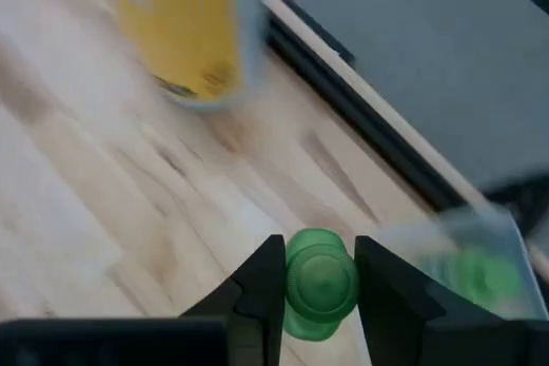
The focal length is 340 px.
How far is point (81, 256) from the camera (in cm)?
28.7
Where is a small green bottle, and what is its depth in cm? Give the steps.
Location: (321, 293)
Edges: (319, 340), (323, 229)
Apparent size = √((323 − 319)² + (340 − 229)²) = 111 px
Physical size ≈ 3.1 cm
Distance from the camera = focal length × physical size / apparent size = 340 × 3.1 / 111 = 9.5 cm
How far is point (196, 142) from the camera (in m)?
0.314
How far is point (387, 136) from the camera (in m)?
0.309
